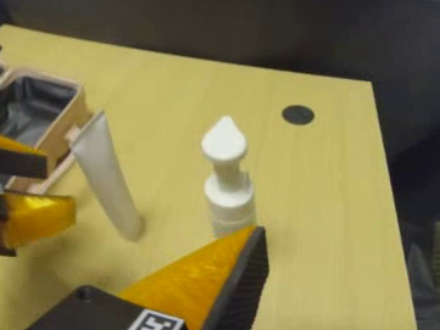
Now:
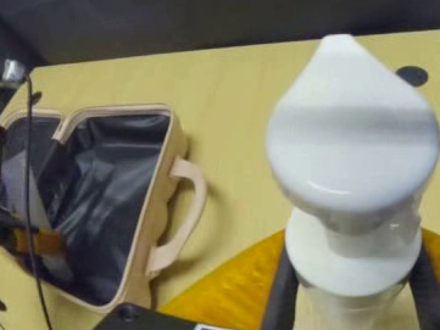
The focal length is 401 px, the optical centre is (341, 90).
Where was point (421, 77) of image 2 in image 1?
[305, 117]
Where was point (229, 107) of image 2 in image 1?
[123, 107]
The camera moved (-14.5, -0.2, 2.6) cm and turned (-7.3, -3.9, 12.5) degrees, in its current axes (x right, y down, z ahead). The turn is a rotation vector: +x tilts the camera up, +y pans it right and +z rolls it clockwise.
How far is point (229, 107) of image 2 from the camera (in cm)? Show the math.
Same point in image 1: (123, 107)
Lens distortion: too large to triangulate
Estimated depth ≈ 60.3 cm
